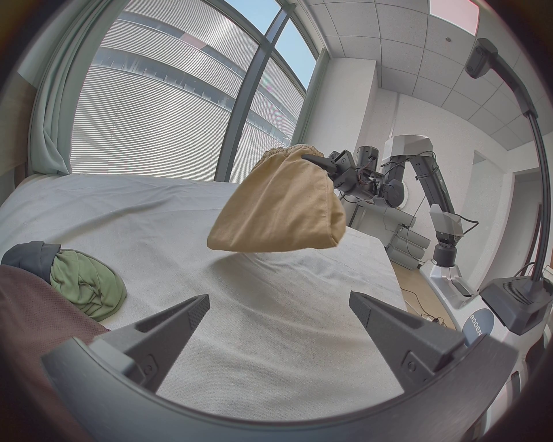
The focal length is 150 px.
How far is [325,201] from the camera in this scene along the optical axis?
18.7 cm

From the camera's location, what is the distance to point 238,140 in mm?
1326

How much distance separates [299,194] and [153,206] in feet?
1.633

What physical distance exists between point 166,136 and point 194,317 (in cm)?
129.2

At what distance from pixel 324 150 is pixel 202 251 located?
6.963 ft

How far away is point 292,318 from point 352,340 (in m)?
0.116

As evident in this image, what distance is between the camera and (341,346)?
0.187m

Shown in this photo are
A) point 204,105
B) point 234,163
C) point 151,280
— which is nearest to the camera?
point 151,280

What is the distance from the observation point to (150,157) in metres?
0.825

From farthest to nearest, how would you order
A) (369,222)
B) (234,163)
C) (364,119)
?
(369,222), (364,119), (234,163)

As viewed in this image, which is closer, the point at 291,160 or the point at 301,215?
the point at 301,215

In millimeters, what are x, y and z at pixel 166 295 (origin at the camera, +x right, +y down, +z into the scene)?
(-168, 115, 183)

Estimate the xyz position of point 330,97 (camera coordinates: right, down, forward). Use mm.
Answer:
(815, -1861, 1763)

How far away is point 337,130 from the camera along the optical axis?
1.830m

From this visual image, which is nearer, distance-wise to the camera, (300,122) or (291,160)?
(291,160)

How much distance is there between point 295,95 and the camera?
1.749 meters

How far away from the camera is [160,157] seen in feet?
2.922

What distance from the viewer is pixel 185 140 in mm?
1003

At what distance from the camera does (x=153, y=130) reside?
0.756 metres

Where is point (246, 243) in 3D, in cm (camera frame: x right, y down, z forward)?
(-4.6, 3.4, 22.5)

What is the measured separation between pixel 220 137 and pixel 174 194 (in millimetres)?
969

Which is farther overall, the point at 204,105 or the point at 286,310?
the point at 204,105

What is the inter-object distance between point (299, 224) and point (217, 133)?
4.764 feet
